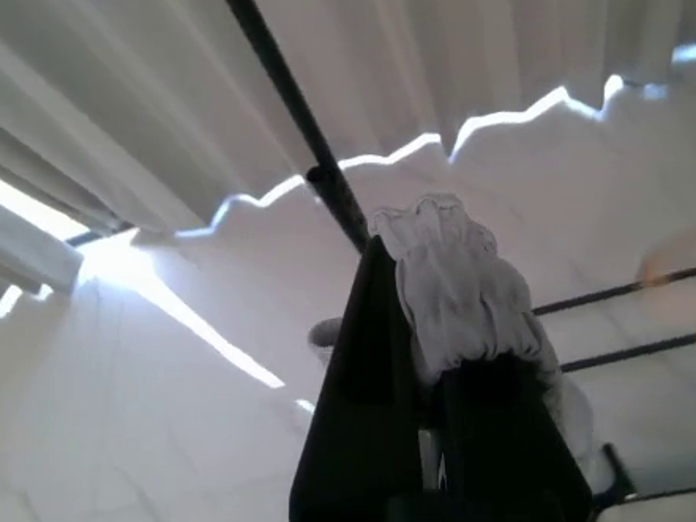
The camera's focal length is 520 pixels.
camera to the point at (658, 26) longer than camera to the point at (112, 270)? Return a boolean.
False
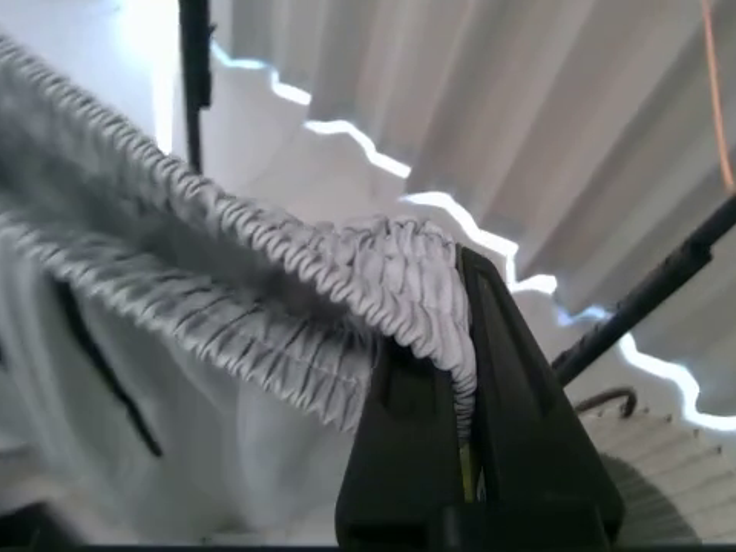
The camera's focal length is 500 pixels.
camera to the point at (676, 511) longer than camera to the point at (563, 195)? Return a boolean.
False
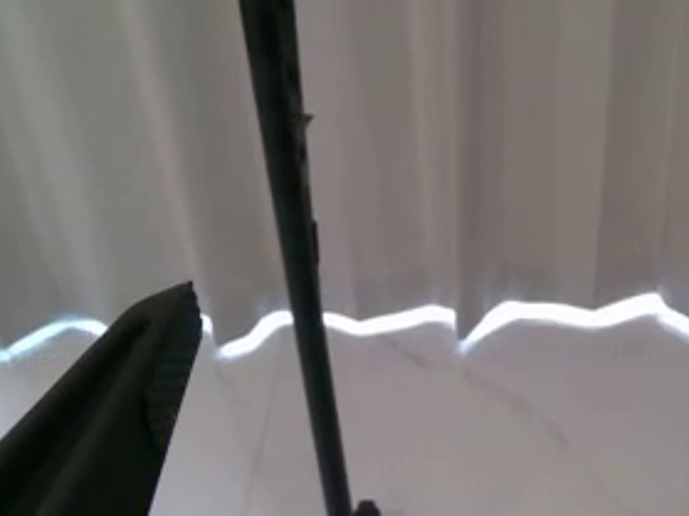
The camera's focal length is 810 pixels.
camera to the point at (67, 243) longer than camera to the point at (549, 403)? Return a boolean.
True
